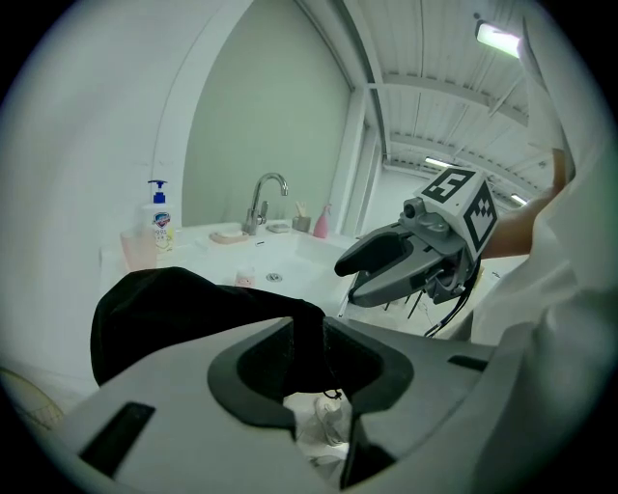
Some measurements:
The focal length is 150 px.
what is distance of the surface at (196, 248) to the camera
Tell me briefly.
39.0 centimeters, roughly.
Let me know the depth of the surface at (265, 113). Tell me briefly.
Depth: 62.1 centimeters.
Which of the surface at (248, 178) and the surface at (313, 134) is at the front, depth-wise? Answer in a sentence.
Pretty sure it's the surface at (248, 178).
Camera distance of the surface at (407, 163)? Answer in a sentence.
It's about 338.5 centimeters away.
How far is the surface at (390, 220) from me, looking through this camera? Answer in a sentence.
I'd estimate 393.2 centimeters.
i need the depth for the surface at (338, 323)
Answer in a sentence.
The surface at (338, 323) sits about 8.7 centimeters away.
